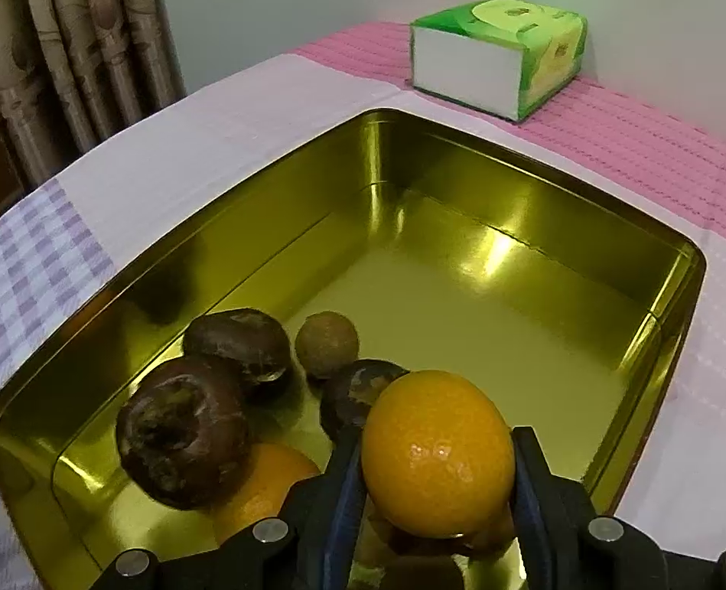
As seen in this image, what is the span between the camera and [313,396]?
0.587 feet

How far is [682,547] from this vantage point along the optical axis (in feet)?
0.398

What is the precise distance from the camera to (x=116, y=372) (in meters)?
0.179

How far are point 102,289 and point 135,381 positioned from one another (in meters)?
0.048

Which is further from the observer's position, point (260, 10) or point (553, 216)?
point (260, 10)

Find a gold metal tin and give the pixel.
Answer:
(685, 291)

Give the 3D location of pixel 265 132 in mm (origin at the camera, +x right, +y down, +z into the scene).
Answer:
(-72, -115, 318)

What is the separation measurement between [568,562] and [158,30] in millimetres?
1148

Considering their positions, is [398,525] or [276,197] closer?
[398,525]

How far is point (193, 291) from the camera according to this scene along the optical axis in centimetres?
19.8

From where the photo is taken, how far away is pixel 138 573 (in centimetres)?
6.5

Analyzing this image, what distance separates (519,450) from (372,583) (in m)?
0.073

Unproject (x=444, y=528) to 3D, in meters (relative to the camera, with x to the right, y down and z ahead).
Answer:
(0.016, 0.050, 0.091)

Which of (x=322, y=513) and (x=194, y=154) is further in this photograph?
(x=194, y=154)

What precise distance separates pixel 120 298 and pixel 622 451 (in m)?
0.185

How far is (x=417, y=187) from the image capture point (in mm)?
249

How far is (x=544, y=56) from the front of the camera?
0.287 meters

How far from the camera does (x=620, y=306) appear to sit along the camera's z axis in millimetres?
193
